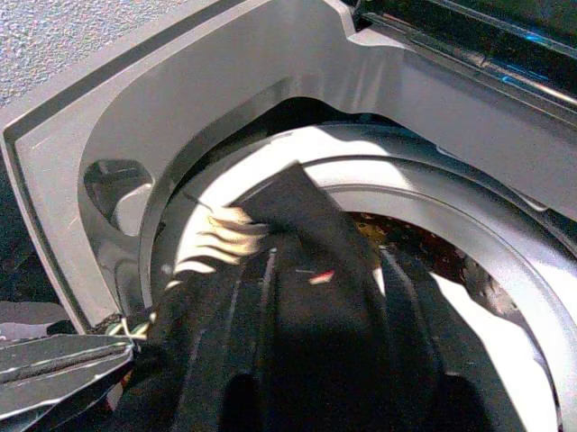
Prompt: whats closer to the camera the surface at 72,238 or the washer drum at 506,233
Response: the surface at 72,238

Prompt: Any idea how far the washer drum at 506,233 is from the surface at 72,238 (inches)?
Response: 13.7 inches

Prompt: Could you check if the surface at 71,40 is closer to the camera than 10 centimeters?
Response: no

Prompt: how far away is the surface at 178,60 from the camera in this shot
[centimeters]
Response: 23.6 centimeters

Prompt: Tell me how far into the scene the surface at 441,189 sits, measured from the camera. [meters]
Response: 0.367 meters

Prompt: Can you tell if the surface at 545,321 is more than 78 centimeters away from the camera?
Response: no

